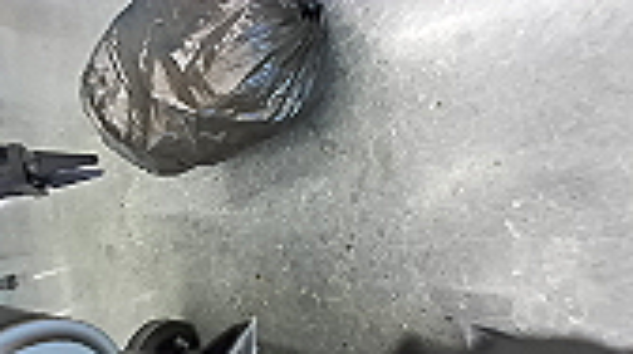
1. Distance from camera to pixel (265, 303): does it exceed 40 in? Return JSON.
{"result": false}
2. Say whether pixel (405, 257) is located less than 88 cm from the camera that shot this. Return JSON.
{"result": true}
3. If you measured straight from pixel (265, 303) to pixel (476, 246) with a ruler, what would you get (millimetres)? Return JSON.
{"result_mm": 372}
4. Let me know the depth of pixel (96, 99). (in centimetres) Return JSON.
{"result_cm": 46.1}
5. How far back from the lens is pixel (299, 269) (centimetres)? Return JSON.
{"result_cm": 56.0}
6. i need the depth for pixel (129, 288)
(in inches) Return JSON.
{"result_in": 34.0}
